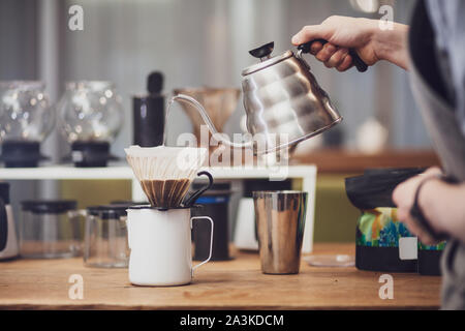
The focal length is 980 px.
Looking at this picture, how long is the black cylindrical object on shelf at (x=219, y=220)? Reply in plain English. Lengthwise, the black cylindrical object on shelf at (x=219, y=220) comes in at around 0.13 m.
Which object, the black cylindrical object on shelf at (x=219, y=220) or the stainless steel gooseneck kettle at (x=280, y=101), has more distance to the camera? Reply in plain English. Between the black cylindrical object on shelf at (x=219, y=220) and the stainless steel gooseneck kettle at (x=280, y=101), the more distant from the lens is the black cylindrical object on shelf.
